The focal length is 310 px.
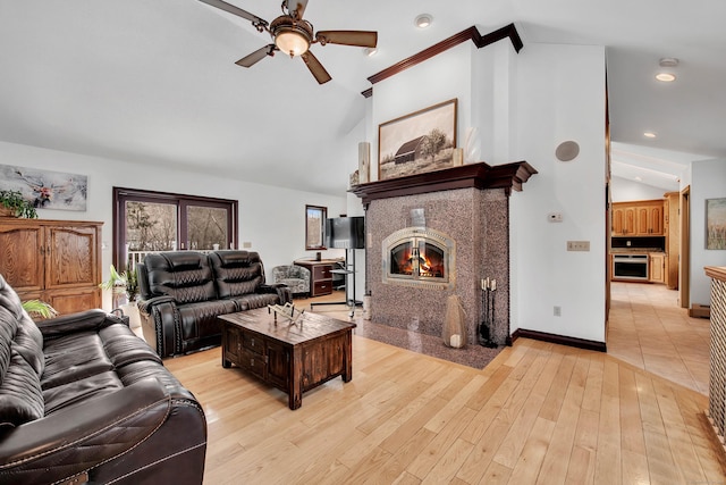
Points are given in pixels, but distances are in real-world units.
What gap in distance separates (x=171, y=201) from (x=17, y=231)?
206cm

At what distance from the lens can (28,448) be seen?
35.1 inches

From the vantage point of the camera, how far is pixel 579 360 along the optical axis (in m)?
3.13

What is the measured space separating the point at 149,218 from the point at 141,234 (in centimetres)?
30

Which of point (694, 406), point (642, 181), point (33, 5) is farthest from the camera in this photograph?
point (642, 181)

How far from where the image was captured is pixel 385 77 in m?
4.50

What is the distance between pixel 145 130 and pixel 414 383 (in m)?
4.85

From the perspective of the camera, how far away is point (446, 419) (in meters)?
2.14

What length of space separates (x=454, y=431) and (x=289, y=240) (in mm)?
5925

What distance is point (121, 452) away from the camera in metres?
1.06

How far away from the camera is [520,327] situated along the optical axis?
12.6 feet

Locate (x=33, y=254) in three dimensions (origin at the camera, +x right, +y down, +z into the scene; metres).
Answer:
(-3.99, 0.15, 3.74)

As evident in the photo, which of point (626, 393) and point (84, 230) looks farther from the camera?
point (84, 230)

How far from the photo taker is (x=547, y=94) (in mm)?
3643

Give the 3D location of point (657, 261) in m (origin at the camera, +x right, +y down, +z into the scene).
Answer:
(7.78, 0.51, 8.16)

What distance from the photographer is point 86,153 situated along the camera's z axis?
4562 mm

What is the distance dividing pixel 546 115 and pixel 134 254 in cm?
636

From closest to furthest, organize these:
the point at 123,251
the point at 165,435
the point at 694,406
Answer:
the point at 165,435 < the point at 694,406 < the point at 123,251

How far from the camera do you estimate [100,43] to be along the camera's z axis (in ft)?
10.7

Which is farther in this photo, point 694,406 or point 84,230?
point 84,230

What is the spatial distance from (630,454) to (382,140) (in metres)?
3.99

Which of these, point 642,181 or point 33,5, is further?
point 642,181

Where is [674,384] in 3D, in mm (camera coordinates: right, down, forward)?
(2618, 1192, 2598)
